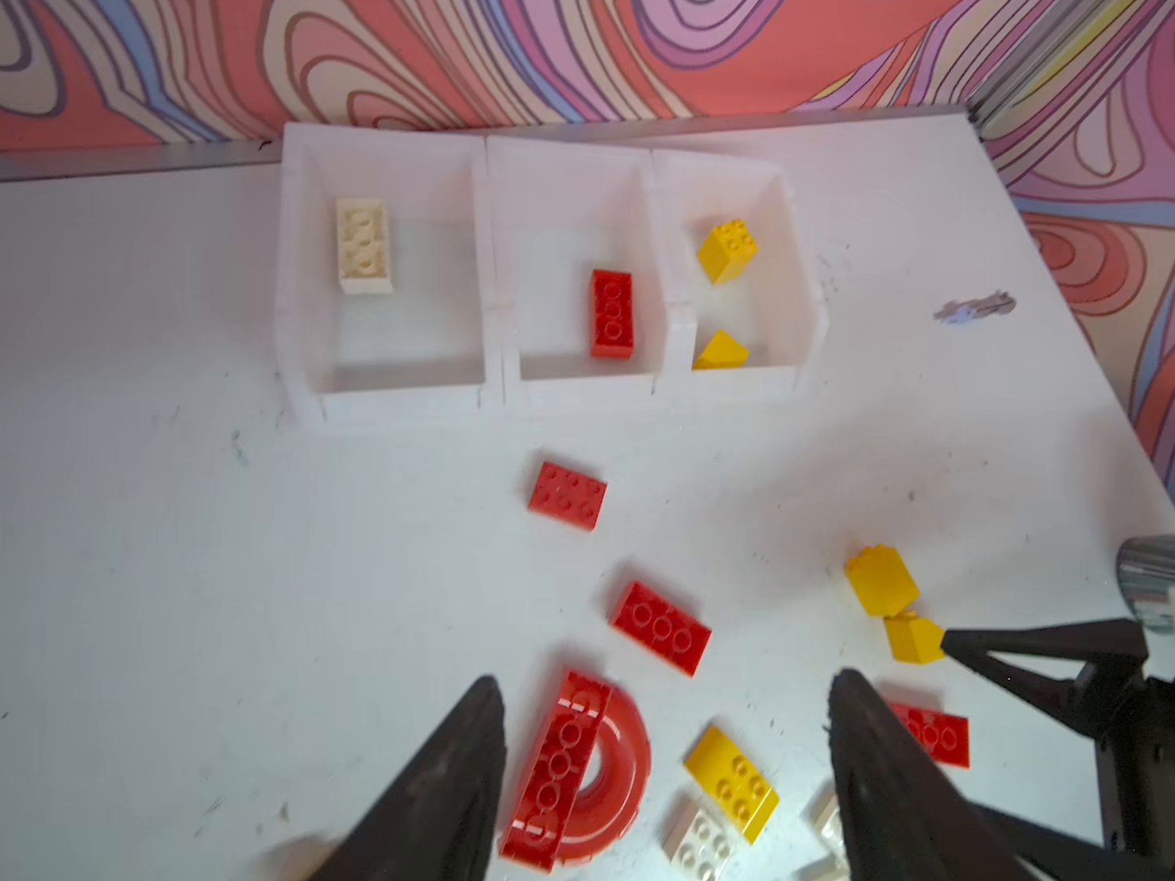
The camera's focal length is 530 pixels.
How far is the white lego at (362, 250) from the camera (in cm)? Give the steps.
Actual span ≈ 7.1 cm
Opposite edges: (359, 199), (366, 294)
Span in the image = sqrt((366 - 359)^2 + (294 - 199)^2) = 95 px
Distance from the camera = focal length * actual span / span in the image = 530 * 7.1 / 95 = 39.6 cm
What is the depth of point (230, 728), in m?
0.30
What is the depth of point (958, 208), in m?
0.61
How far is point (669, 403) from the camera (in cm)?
40.0
